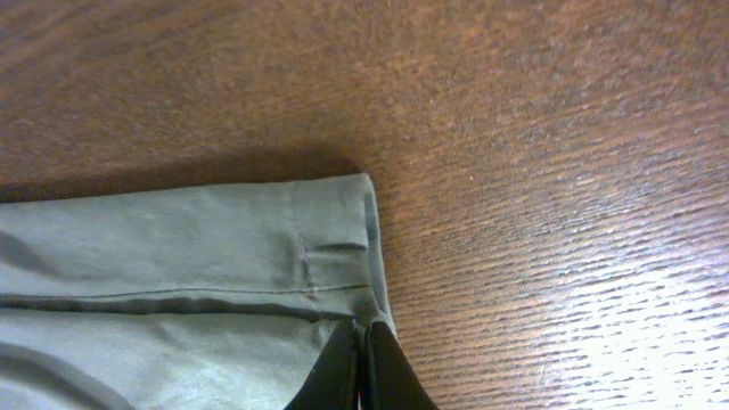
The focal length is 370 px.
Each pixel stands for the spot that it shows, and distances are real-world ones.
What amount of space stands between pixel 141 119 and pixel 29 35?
0.046 metres

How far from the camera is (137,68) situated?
112mm

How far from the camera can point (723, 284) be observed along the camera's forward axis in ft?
0.305

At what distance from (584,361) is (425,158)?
0.071 metres

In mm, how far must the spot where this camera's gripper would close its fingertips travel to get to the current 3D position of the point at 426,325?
23

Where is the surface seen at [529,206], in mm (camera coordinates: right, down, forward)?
(45, 1, 98)

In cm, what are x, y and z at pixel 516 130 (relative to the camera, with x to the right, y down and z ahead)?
(4.1, -1.9, 9.6)

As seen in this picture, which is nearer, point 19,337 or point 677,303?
point 677,303

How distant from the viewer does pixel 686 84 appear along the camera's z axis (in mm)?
89

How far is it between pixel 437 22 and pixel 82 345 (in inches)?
5.98

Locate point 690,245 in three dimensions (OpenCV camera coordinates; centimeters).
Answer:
(8.4, 1.1, 9.3)

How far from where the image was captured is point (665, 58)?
8.9 cm

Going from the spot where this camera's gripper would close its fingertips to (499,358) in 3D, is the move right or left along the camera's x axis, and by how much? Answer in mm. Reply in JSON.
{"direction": "right", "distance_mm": 40}

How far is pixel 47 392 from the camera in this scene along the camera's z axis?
0.129 metres

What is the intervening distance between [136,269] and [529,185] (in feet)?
0.399

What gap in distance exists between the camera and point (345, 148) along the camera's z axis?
10.4 centimetres

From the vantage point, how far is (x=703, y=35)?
0.087 meters

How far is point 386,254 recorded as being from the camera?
106mm

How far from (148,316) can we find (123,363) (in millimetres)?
21

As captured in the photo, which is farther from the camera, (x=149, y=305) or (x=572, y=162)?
(x=149, y=305)

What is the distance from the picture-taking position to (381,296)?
0.105 m

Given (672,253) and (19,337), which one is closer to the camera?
(672,253)

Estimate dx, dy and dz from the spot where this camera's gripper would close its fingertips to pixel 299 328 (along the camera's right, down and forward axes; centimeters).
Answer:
(-1.8, 0.2, 1.5)

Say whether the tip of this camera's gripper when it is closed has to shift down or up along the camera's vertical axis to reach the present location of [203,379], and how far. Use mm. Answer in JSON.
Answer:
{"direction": "down", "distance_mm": 22}

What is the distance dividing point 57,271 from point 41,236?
0.013 m
